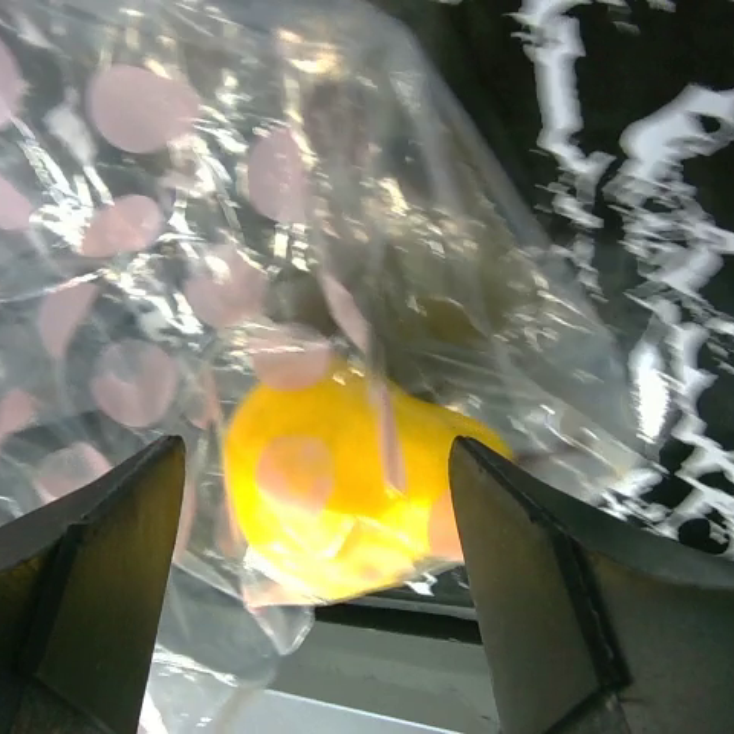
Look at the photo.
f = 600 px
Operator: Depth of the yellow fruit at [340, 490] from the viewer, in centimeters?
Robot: 16.7cm
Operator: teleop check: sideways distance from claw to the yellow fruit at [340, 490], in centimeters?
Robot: Right by 0.7cm
